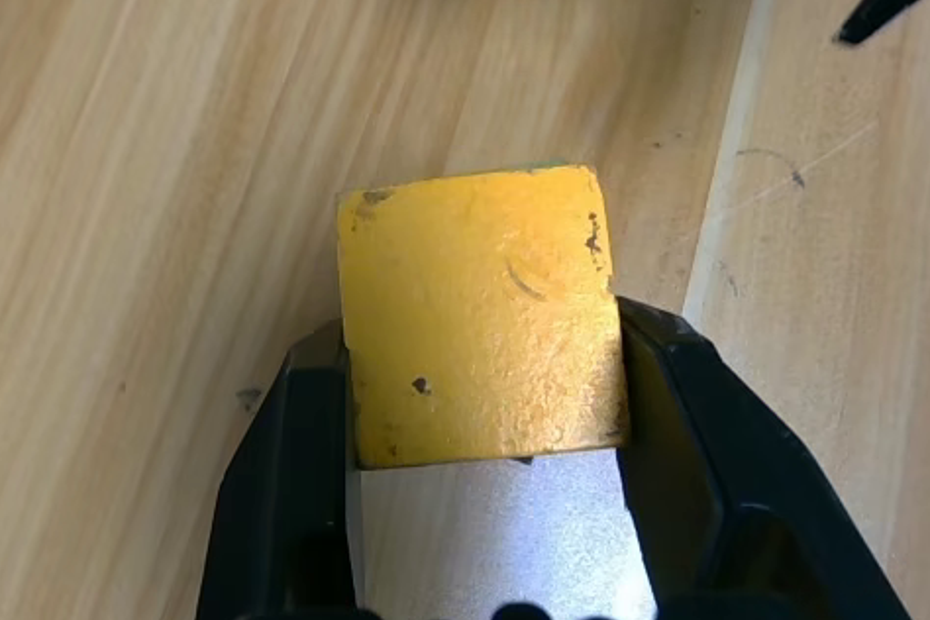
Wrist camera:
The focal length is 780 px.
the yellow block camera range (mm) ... 112
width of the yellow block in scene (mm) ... 39
